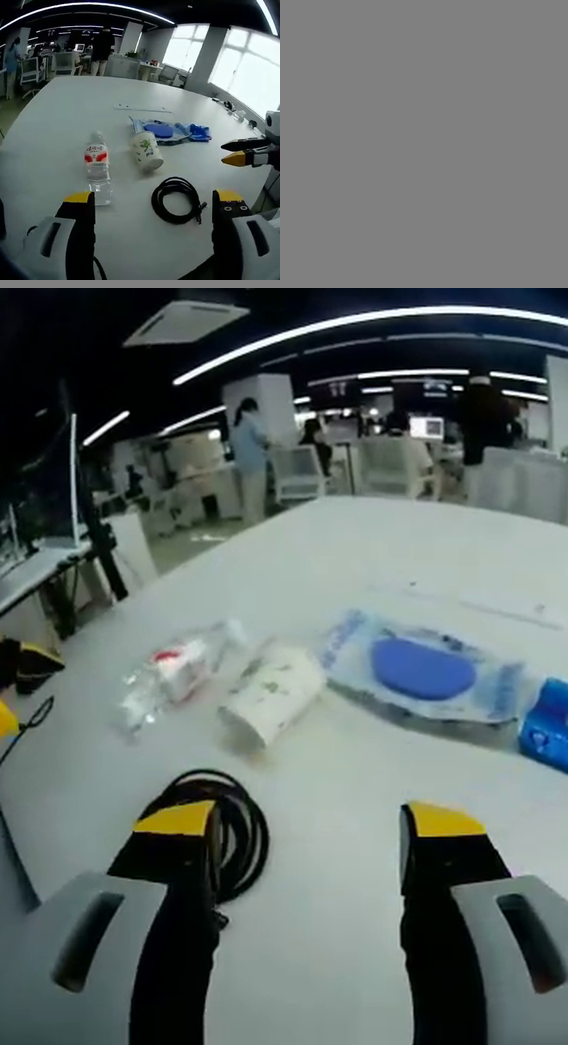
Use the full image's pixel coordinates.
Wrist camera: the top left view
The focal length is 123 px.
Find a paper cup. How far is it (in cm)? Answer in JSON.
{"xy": [147, 150], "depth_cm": 27.0}
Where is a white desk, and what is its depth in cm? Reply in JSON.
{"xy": [50, 128], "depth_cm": 28.5}
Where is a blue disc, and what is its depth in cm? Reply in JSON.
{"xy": [161, 129], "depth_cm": 43.2}
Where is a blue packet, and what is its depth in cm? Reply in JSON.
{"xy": [199, 132], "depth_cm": 50.9}
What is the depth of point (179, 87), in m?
2.952
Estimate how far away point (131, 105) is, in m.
0.548
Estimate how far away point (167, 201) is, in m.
0.241
